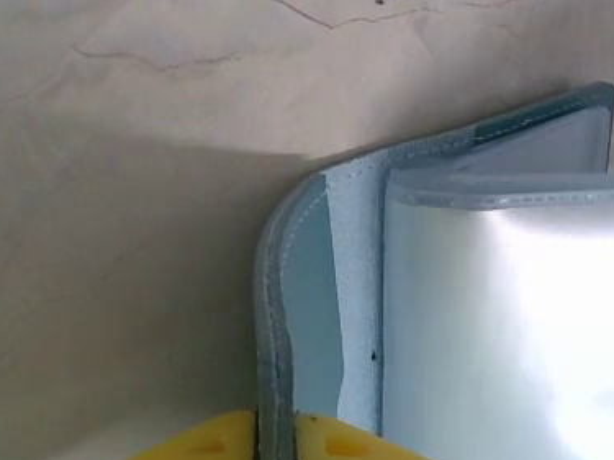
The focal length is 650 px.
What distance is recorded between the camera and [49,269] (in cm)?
8.7

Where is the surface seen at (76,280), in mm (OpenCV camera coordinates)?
(-33, 7, 90)

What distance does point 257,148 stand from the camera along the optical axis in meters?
0.10

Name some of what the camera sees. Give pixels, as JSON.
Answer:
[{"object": "clear inner sleeves", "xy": [546, 374]}]

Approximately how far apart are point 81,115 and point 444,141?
0.255 ft

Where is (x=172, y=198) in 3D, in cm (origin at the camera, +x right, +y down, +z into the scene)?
(-2.0, -0.5, 9.7)

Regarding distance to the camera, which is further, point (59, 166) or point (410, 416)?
point (410, 416)

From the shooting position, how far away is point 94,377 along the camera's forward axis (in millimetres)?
97

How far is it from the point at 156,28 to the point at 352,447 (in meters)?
0.06

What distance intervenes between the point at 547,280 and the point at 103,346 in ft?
0.24

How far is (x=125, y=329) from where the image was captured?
9.8 centimetres

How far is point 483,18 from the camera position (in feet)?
0.44

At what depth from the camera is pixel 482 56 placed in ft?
0.45

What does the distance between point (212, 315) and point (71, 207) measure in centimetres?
3.3

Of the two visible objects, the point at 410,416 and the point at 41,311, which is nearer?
the point at 41,311

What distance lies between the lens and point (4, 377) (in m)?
0.09

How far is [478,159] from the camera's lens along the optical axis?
134mm

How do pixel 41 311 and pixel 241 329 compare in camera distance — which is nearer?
pixel 41 311
